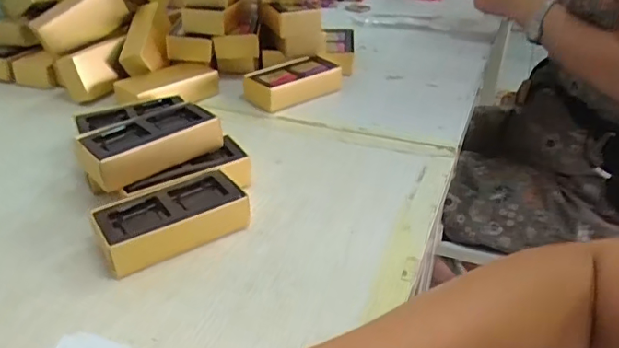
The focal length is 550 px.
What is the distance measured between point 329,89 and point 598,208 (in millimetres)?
461

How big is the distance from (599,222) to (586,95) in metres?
0.20

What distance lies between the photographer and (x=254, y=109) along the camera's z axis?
665 millimetres

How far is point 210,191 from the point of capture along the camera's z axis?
45.9cm

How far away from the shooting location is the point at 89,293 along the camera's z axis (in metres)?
0.40

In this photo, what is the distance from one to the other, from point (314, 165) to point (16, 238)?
0.28 m

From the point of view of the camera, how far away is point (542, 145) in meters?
0.88

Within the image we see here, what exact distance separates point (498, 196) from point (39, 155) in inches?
25.81

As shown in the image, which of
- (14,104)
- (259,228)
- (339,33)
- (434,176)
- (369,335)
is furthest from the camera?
(339,33)

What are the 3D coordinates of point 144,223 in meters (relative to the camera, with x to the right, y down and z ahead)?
(-0.130, 0.039, 0.428)

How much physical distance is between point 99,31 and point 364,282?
1.670ft

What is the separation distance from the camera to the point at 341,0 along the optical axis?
108.5 cm

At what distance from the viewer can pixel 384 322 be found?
285 millimetres

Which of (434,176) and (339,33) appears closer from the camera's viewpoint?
(434,176)

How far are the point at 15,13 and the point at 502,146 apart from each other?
0.79m

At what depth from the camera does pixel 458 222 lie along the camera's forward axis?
88.0 cm

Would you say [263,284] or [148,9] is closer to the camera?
[263,284]

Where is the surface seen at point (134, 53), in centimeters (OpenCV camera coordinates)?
(-21.3, -14.7, 66.7)

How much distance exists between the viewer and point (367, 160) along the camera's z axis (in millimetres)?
554

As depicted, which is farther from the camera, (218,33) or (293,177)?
(218,33)

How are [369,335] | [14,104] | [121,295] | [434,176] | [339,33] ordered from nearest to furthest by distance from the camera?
1. [369,335]
2. [121,295]
3. [434,176]
4. [14,104]
5. [339,33]

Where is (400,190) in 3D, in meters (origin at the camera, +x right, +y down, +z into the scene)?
(0.084, 0.015, 0.507)

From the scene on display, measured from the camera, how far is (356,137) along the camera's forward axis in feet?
1.95
